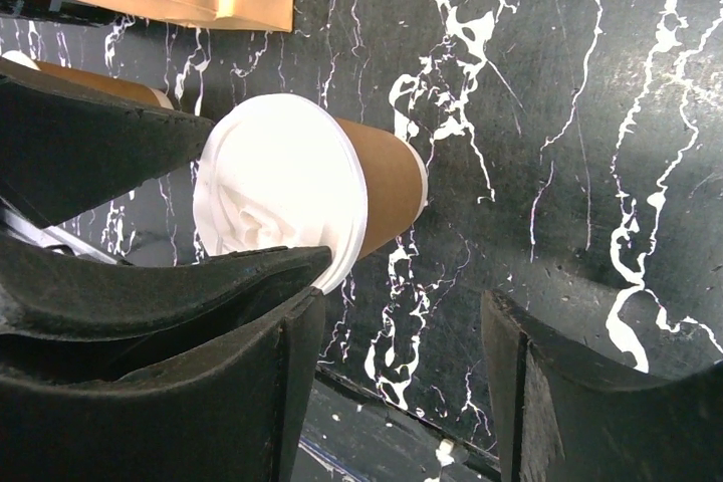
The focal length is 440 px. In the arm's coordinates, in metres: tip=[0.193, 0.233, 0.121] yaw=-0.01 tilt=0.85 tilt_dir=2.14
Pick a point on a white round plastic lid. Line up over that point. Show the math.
White round plastic lid: at (281, 196)
Going straight down, the gripper lands at: (509, 245)
Error right in the image ≈ -0.062 m
Error up in the image ≈ 0.031 m
Image right, in the arm's axes = (cos(yaw), sin(yaw)) = (cos(-0.01), sin(-0.01)) = (1.000, -0.010)
Image up, in the arm's axes = (-sin(yaw), cos(yaw)) = (0.010, 1.000)
Move = error right · image right + error up · image up = -0.062 · (1.000, -0.010) + 0.031 · (0.010, 1.000) = (-0.062, 0.032) m
Goal = tip + move = (0.193, 0.233) + (-0.062, 0.032) = (0.131, 0.265) m
Length of the move = √((-0.062)² + 0.032²) = 0.070 m
Lined up before the move (within 0.02 m)? 0.070 ≥ 0.02, so no
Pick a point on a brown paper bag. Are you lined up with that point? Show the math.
Brown paper bag: at (269, 20)
Going straight down, the gripper lands at: (509, 245)
Error right in the image ≈ -0.151 m
Error up in the image ≈ 0.132 m
Image right, in the arm's axes = (cos(yaw), sin(yaw)) = (cos(-0.01), sin(-0.01)) = (1.000, -0.010)
Image up, in the arm's axes = (-sin(yaw), cos(yaw)) = (0.010, 1.000)
Move = error right · image right + error up · image up = -0.151 · (1.000, -0.010) + 0.132 · (0.010, 1.000) = (-0.150, 0.134) m
Goal = tip + move = (0.193, 0.233) + (-0.150, 0.134) = (0.043, 0.367) m
Length of the move = √((-0.150)² + 0.134²) = 0.201 m
Lined up (within 0.02 m)? 0.201 ≥ 0.02, so no
